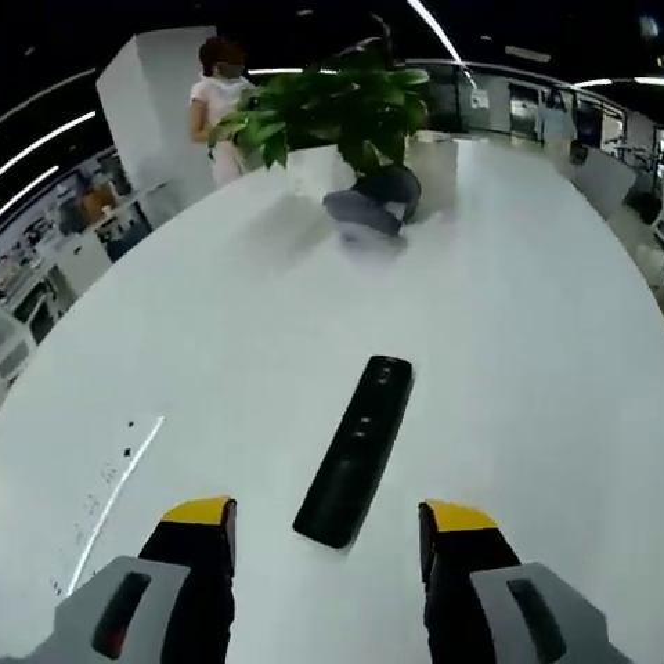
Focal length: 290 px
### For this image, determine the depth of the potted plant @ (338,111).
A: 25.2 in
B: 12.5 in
B

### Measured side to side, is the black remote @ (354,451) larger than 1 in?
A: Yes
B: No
A

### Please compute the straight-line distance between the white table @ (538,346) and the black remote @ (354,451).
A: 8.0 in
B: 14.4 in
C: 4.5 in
A

